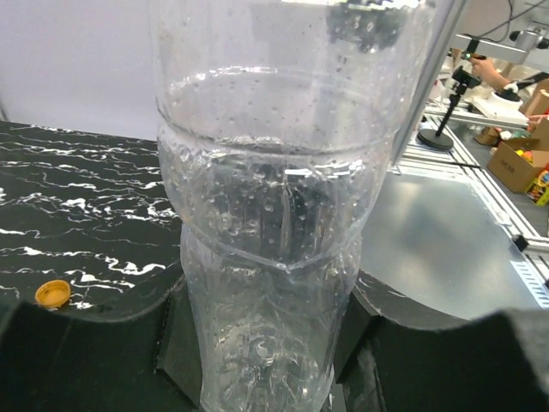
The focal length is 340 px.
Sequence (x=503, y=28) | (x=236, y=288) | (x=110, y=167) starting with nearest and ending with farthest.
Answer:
(x=236, y=288) < (x=110, y=167) < (x=503, y=28)

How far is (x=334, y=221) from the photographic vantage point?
0.085 m

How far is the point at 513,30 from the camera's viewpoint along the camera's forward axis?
2.539 feet

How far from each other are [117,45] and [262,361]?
835 mm

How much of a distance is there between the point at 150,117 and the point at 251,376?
2.777 ft

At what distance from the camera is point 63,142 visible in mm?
765

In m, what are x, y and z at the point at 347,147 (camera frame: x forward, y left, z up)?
(0.081, -0.017, 0.015)

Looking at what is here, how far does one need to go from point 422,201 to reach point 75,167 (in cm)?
78.0

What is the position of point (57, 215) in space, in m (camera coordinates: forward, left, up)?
(0.591, 0.390, -0.010)

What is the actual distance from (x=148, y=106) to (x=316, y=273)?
845 millimetres

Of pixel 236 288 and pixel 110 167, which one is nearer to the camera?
pixel 236 288

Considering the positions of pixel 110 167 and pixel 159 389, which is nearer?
pixel 159 389

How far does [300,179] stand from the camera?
80 millimetres

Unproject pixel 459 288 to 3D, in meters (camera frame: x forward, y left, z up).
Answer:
(0.594, -0.329, -0.143)

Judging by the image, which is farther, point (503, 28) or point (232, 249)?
point (503, 28)

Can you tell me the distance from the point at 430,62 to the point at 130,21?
0.666 m

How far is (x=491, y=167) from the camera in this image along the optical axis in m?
2.731

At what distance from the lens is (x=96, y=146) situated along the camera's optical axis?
30.42 inches

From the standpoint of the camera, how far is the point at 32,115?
2.769ft

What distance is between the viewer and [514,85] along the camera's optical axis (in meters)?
1.211

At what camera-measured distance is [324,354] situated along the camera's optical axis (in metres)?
0.103

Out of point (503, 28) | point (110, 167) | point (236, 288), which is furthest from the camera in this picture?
point (503, 28)

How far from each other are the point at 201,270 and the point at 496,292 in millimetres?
674
